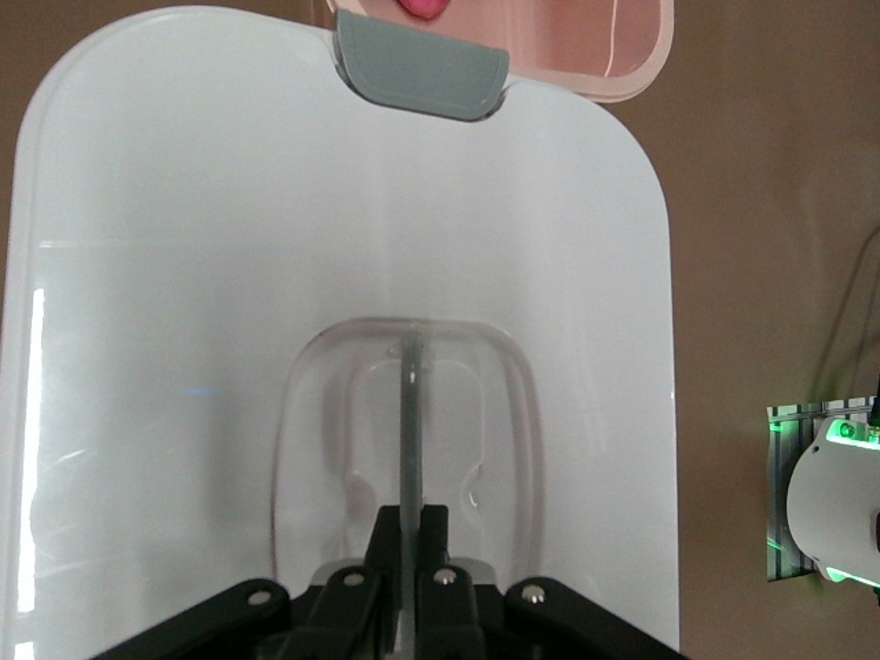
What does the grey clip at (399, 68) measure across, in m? 0.030 meters
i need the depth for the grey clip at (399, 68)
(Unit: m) 0.196 meters
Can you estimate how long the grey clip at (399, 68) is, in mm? 64 millimeters
